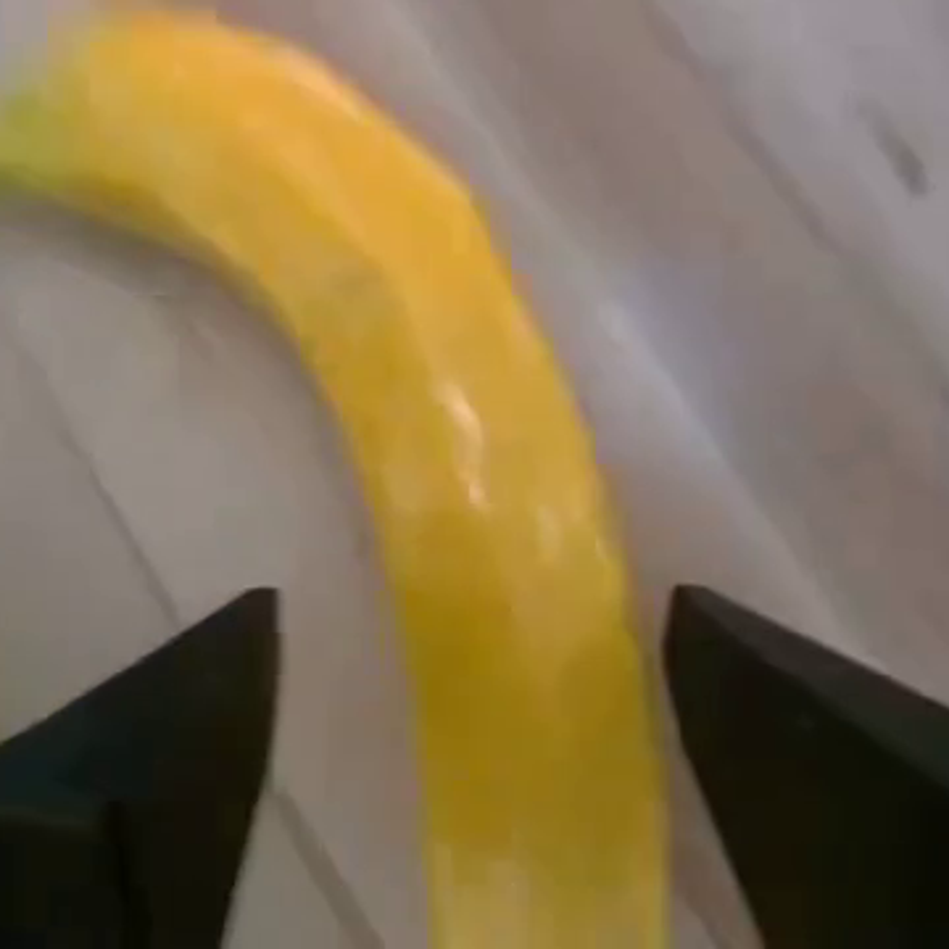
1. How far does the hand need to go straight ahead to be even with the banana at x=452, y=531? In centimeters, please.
0.8 centimeters
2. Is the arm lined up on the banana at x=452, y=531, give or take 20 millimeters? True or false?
True
